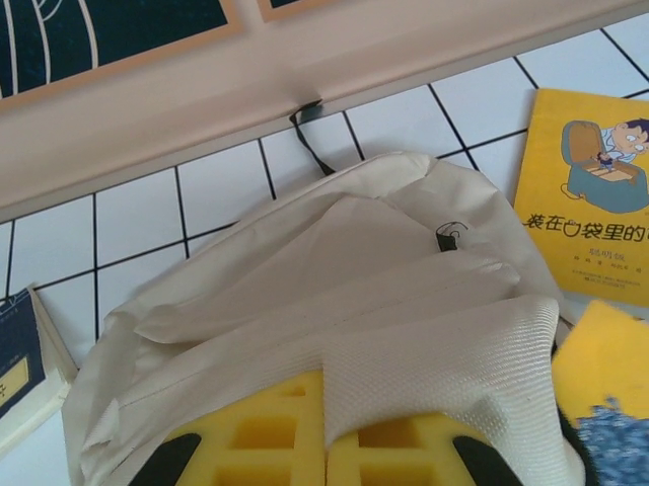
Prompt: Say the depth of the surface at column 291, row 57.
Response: about 416 millimeters

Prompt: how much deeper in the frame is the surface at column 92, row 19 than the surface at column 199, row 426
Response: about 268 millimeters

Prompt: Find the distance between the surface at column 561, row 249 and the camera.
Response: about 331 millimeters

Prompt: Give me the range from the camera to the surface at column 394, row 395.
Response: about 75 millimeters

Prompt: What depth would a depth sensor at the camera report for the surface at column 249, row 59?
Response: about 405 millimeters

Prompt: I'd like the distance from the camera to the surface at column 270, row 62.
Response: about 414 millimeters

